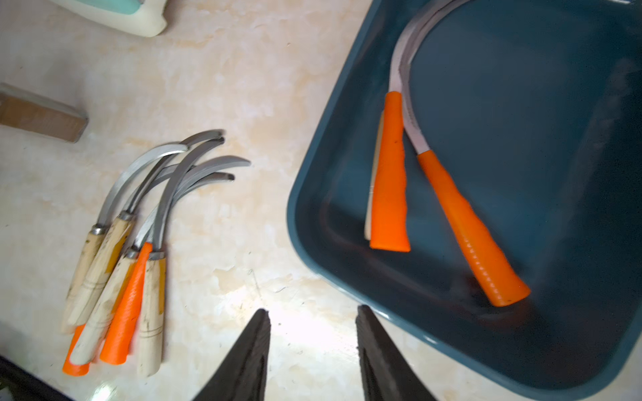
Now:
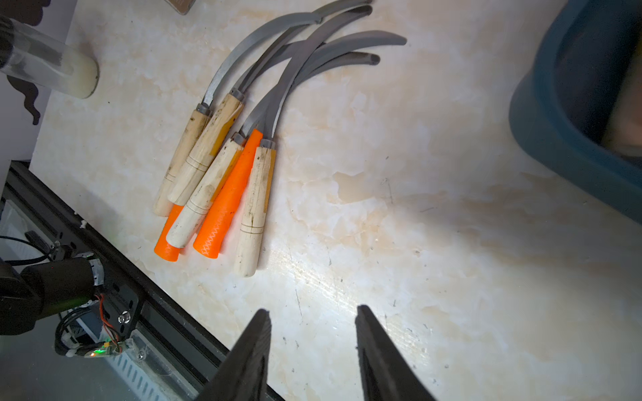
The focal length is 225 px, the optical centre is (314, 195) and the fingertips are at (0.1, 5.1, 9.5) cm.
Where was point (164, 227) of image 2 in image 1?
[70, 345]
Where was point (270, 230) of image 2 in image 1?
[170, 326]
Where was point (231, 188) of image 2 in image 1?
[130, 297]
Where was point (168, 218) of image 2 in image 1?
[73, 335]
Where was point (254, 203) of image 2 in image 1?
[148, 309]
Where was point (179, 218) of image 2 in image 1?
[80, 338]
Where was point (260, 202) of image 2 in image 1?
[154, 307]
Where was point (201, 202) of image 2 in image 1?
[101, 317]
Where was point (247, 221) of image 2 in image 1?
[143, 327]
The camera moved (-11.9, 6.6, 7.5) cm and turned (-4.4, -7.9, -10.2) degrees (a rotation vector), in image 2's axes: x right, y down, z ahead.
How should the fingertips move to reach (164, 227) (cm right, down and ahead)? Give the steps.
Same point in image 1: (70, 345)
Lens distortion: small
With the camera's turn undone = (70, 345) rotated by (4.4, 7.9, 10.2) degrees = (119, 270)
Disparity in x = 119 − 164 = -45 px
Pixels from centre = 119 − 314 = -195 px
Depth = (focal length × move right − pixels from centre × move ahead) / disparity = (225 × (-11.9) − (-195) × 7.5) / (-45) = (-2677.5 − (-1462.5)) / (-45) = -1215 / (-45) = 27.0 cm
Right of the camera ≈ -17.9 cm
Down from the camera ≈ 3.6 cm
Offset = (right, down, depth) − fingertips = (-17.9, 3.6, 27.0) − (0.1, 5.1, 9.5) = (-18.0, -1.5, 17.5) cm
Would closing now pinch that exact spot? no
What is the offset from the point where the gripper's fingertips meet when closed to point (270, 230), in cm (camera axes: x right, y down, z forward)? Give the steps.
Same point in image 1: (170, 326)
Lens distortion: small
With the camera's turn undone = (170, 326) rotated by (4.4, 7.9, 10.2) degrees = (198, 273)
Disparity in x = 198 − 270 = -72 px
Pixels from centre = 198 − 314 = -116 px
Depth = (focal length × move right − pixels from centre × move ahead) / disparity = (225 × (-11.9) − (-116) × 7.5) / (-72) = (-2677.5 − (-870)) / (-72) = -1807.5 / (-72) = 25.1 cm
Right of the camera ≈ -4.8 cm
Down from the camera ≈ 3.7 cm
Offset = (right, down, depth) − fingertips = (-4.8, 3.7, 25.1) − (0.1, 5.1, 9.5) = (-4.9, -1.4, 15.6) cm
Would closing now pinch that exact spot? no
